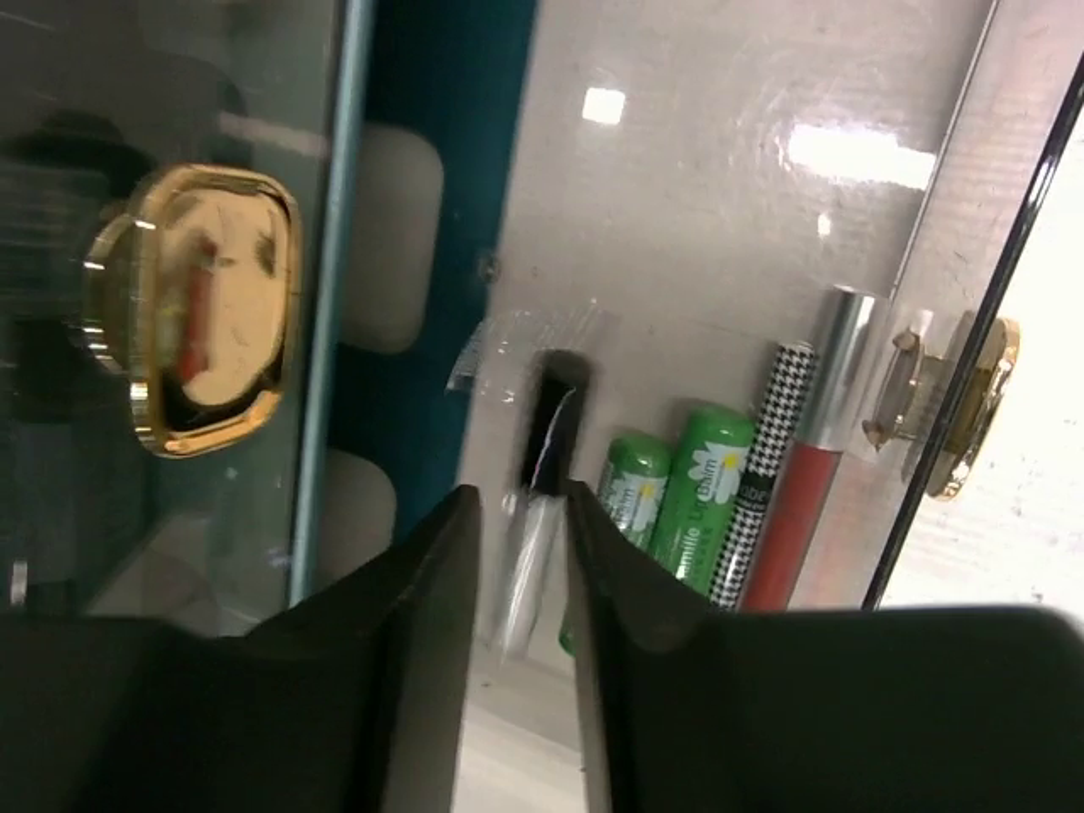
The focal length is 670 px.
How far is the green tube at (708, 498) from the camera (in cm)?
19.4
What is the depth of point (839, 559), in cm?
19.2
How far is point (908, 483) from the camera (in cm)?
18.0
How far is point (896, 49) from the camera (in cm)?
16.3
